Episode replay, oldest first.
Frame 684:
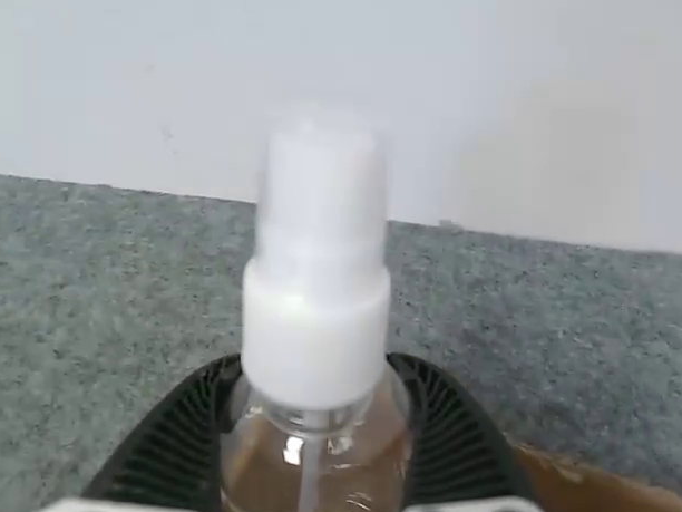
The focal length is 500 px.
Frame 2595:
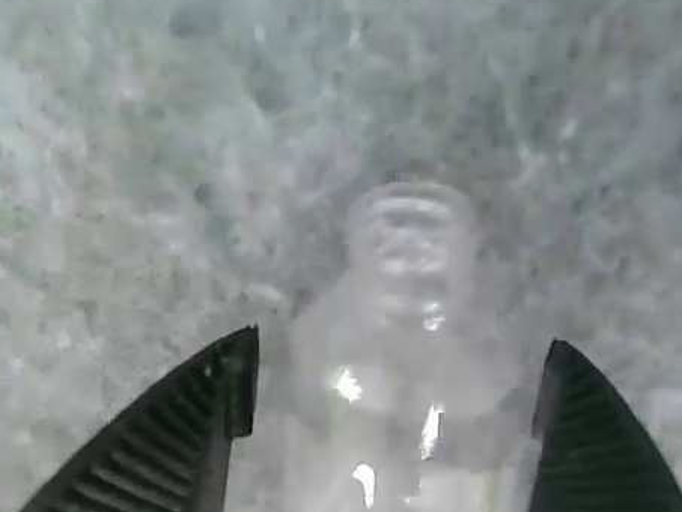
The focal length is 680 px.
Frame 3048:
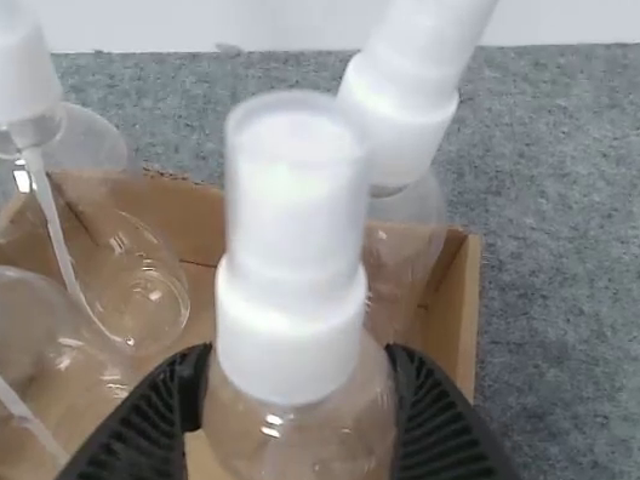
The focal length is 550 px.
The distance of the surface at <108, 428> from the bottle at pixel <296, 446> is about 4 cm.
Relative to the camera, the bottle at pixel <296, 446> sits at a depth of 11 cm.
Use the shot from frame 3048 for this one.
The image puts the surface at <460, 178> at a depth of 28 cm.
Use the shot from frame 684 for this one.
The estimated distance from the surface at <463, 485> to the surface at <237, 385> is 5 cm.
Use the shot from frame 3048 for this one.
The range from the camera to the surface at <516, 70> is 32 cm.
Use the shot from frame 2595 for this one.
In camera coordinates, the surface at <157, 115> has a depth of 12 cm.
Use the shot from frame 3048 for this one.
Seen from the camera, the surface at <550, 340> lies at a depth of 24 cm.
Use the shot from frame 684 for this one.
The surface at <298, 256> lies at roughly 10 cm from the camera.
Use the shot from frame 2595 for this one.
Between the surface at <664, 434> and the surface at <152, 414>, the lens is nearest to the surface at <152, 414>.
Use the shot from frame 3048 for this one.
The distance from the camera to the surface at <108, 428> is 9 cm.
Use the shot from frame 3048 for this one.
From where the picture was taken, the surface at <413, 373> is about 11 cm away.
